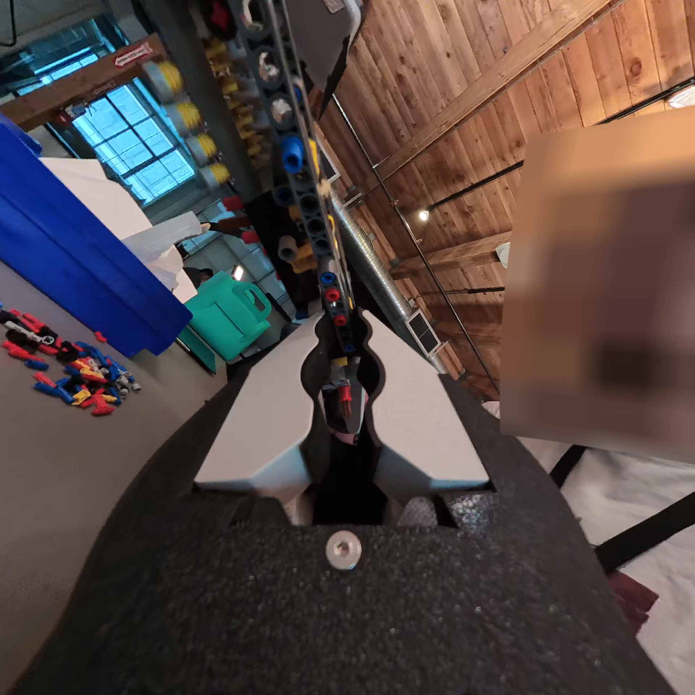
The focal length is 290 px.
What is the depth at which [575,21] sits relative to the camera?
4.818ft

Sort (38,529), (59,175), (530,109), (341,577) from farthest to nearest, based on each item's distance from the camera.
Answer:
(530,109) → (59,175) → (38,529) → (341,577)

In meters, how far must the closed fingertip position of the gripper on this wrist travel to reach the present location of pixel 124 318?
0.368

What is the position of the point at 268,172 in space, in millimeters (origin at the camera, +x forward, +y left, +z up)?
(94, 26, 56)

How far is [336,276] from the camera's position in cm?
10.8

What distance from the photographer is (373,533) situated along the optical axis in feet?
0.171

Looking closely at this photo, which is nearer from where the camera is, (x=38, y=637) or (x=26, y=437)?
(x=38, y=637)

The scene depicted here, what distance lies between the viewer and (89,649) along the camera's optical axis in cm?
4.0

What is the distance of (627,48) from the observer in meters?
1.641

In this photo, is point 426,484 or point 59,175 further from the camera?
point 59,175

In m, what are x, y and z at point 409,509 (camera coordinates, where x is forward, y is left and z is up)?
(0.059, -0.012, -0.033)

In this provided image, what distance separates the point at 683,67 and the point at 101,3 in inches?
249.42

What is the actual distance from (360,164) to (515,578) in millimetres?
4446

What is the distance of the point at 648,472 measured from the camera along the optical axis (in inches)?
9.09

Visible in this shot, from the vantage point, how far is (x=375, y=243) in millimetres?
4604

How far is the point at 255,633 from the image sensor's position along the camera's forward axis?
4.1 centimetres

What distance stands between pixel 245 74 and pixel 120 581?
118mm

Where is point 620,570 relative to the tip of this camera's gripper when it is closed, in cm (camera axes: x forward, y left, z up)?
(3.7, -17.8, -15.9)

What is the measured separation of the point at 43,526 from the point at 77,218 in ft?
1.089

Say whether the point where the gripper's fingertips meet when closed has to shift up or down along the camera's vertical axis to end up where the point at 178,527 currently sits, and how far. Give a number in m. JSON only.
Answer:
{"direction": "down", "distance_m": 0.049}

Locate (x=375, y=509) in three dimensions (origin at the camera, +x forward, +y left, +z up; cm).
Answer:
(20.3, -2.0, -11.2)

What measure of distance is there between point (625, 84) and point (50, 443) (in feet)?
9.548

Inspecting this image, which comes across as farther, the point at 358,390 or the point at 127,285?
the point at 127,285

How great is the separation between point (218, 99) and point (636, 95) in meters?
2.803

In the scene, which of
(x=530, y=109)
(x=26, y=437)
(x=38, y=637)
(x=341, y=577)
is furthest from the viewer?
(x=530, y=109)

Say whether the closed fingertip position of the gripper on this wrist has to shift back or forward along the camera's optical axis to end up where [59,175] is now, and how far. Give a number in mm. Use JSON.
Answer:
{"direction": "forward", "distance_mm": 270}

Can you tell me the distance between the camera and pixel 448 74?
2395mm
